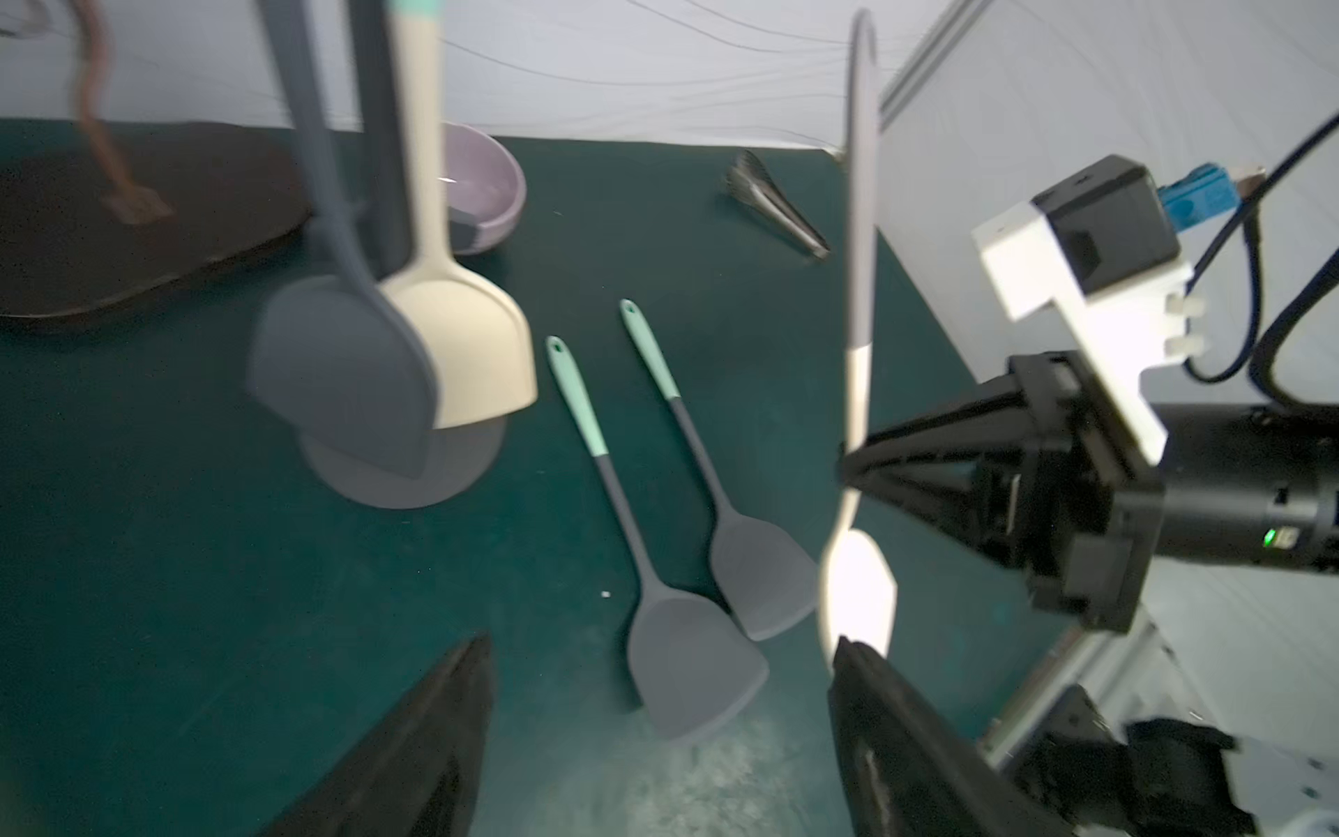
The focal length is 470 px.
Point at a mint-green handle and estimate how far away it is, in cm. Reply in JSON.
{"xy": [634, 321], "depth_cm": 47.3}
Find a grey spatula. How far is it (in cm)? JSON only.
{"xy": [699, 669], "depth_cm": 34.0}
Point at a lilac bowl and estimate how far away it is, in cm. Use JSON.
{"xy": [485, 187], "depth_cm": 43.2}
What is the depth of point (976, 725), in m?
0.440
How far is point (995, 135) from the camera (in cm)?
64.2
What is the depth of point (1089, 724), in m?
0.477
